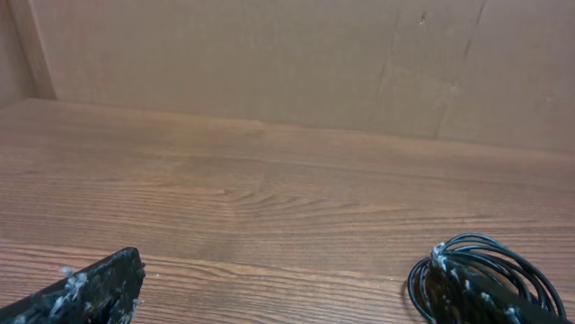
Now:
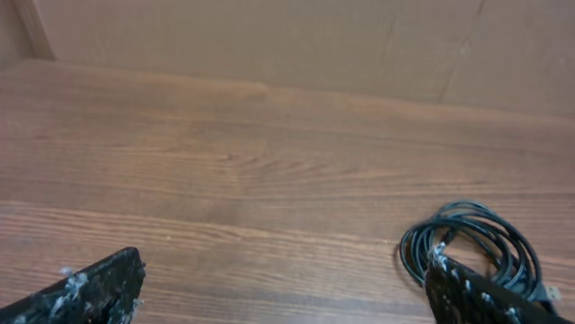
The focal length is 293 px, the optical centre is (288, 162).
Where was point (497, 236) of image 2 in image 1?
[510, 271]
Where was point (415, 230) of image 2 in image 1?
[422, 266]
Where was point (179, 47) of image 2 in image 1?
[179, 87]
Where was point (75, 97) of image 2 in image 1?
[71, 134]
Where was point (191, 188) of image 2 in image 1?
[184, 223]
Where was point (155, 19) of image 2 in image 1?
[157, 61]
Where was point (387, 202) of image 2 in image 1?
[390, 237]
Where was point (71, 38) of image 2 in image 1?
[74, 79]
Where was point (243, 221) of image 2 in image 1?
[239, 258]
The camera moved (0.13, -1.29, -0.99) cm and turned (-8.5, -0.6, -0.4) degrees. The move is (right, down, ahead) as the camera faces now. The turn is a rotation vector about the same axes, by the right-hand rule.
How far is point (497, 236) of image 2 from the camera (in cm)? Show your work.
Same point in image 1: (510, 271)
Lens distortion: small
With the camera's turn undone = (510, 271) rotated by (8.5, 0.6, 0.4) degrees = (505, 226)
Parallax in y = 226 − 236 = -10 px
Pixels from centre = 226 − 162 = 64 px
Depth = (focal length × move down − pixels from centre × move ahead) ÷ parallax = (293 × (-1.29) − 64 × (-0.99)) ÷ (-10) = (-377.97 − (-63.36)) ÷ (-10) = -314.61 ÷ (-10) = 31.5 cm
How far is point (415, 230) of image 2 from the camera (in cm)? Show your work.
Same point in image 1: (422, 266)
Lens distortion: small
With the camera's turn undone = (422, 266) rotated by (8.5, 0.6, 0.4) degrees = (420, 220)
Parallax in y = 220 − 230 = -10 px
Pixels from centre = 220 − 162 = 58 px
Depth = (focal length × move down − pixels from centre × move ahead) ÷ parallax = (293 × (-1.29) − 58 × (-0.99)) ÷ (-10) = (-377.97 − (-57.42)) ÷ (-10) = -320.55 ÷ (-10) = 32.1 cm
